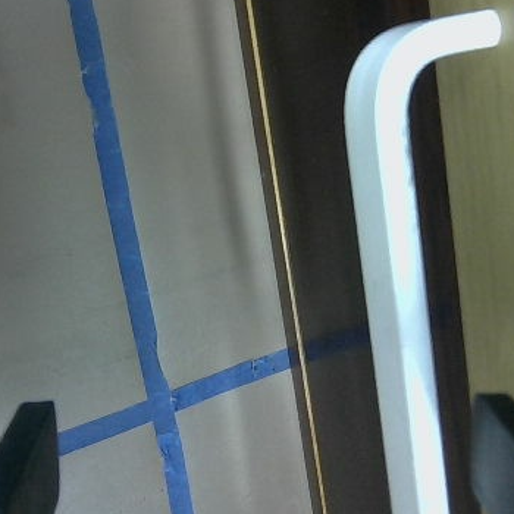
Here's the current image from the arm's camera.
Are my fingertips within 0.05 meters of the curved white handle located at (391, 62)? no
